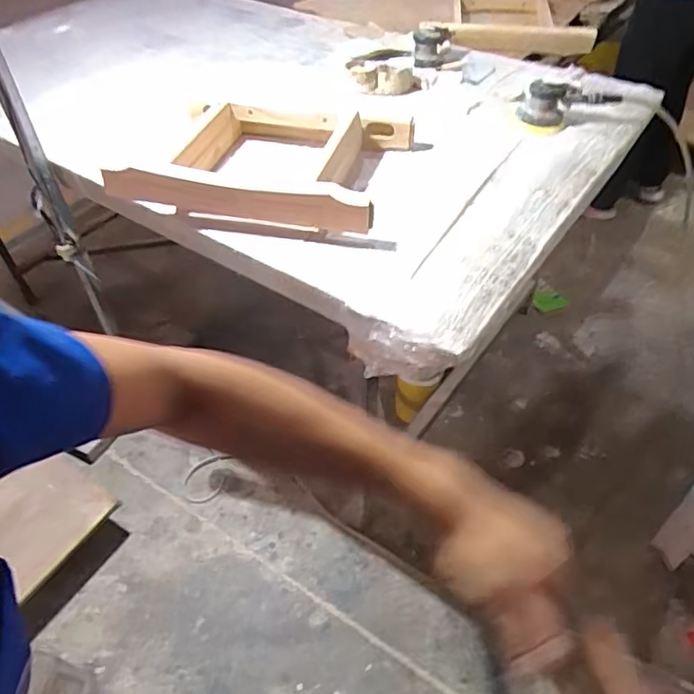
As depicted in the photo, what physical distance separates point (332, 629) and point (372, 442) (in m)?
1.04

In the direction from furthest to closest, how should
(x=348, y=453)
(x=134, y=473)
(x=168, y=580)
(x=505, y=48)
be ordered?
(x=505, y=48) > (x=134, y=473) > (x=168, y=580) > (x=348, y=453)

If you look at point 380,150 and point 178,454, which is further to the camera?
point 178,454

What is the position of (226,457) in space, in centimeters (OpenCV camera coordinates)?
(-33.9, 31.3, 160.8)

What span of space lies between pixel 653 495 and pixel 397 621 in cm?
69.2

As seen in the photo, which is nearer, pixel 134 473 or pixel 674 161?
pixel 134 473

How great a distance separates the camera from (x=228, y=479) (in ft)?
5.26

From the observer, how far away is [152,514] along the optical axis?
151.8 centimetres

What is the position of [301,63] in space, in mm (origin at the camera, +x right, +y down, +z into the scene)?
(-135, -829, 1672)

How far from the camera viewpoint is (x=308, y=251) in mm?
1026

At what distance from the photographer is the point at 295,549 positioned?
4.717 ft

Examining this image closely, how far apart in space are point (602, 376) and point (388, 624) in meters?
0.98

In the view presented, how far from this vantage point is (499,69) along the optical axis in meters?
1.44

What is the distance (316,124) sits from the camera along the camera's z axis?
46.82 inches

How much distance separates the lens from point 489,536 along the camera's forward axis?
39.3cm

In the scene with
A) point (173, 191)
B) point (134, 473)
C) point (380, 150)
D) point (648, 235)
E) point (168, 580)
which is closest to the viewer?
point (173, 191)

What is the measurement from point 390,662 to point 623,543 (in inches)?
23.78

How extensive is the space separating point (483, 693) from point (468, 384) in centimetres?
92.0

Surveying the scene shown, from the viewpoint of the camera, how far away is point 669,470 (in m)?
1.45

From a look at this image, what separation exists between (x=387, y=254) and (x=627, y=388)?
1.09 meters

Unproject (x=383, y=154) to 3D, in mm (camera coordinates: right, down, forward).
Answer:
(80, -420, 1243)

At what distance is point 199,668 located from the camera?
1.25 m

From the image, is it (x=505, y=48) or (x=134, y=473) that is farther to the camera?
(x=505, y=48)
